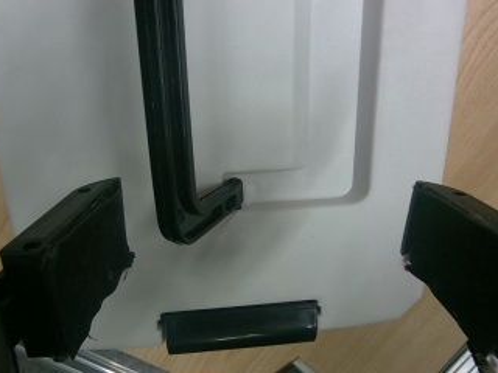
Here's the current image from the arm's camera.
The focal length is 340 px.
Q: Check whether the width of the black latch is under 0.8 centimetres. Return a boolean.
A: false
Q: Who's farther from the camera here, the black latch or the black handle? Reply in plain English.
A: That's the black latch.
Q: wondering how long the black latch is
Reply in plain English.
A: It's about 7 centimetres long.
Q: Please give distance of the black handle near (171,140) from the black latch near (241,327). Reply in plain English.
A: About 10 centimetres apart.
